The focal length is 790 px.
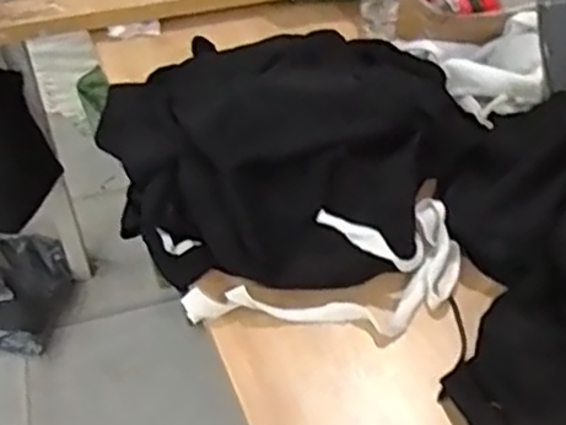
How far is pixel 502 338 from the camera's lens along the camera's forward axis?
71.8 cm

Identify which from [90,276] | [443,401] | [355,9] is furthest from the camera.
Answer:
[90,276]

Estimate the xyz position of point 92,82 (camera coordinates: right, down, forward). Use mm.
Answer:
(-328, -224, 1371)

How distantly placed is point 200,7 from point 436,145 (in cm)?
49.6

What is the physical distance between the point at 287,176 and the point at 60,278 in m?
1.026

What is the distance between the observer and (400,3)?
1083 mm

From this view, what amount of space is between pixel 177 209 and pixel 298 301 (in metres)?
0.164

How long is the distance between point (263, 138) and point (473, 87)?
0.306m

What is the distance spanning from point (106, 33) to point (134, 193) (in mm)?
345

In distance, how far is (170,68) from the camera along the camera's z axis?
101.8cm

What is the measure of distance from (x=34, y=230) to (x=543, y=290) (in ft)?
4.160

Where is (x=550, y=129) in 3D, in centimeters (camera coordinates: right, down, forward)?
(27.6, -8.5, 79.9)

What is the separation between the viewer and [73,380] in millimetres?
1533

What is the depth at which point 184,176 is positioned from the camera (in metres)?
0.831

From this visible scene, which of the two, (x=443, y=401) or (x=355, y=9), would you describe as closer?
(x=443, y=401)

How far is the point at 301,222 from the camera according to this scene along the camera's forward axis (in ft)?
2.573

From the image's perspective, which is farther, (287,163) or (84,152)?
(84,152)

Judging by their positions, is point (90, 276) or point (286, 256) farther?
point (90, 276)

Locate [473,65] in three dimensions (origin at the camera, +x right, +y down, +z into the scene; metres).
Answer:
(0.236, -0.182, 0.966)

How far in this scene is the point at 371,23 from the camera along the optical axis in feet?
3.674

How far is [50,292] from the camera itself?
1.680 meters

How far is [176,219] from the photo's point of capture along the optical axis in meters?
0.825

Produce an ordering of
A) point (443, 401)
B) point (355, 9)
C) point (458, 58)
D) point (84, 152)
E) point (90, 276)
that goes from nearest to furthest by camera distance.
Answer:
point (443, 401), point (458, 58), point (355, 9), point (90, 276), point (84, 152)
